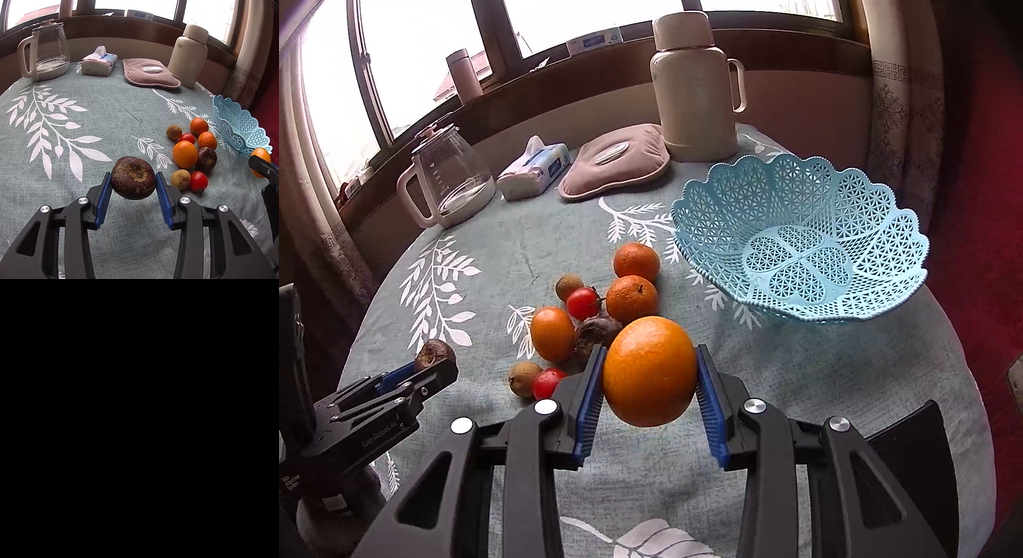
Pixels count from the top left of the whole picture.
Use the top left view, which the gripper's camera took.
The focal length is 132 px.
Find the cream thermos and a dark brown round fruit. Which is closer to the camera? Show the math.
Cream thermos: pixel (191, 55), depth ≈ 34.9 cm
Dark brown round fruit: pixel (132, 177), depth ≈ 10.7 cm
Depths: 10.7 < 34.9
Closer: dark brown round fruit
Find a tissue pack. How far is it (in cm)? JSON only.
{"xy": [100, 62], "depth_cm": 33.5}
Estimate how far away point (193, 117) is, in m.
0.290
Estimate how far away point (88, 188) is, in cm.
14.7
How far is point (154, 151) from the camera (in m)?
0.205
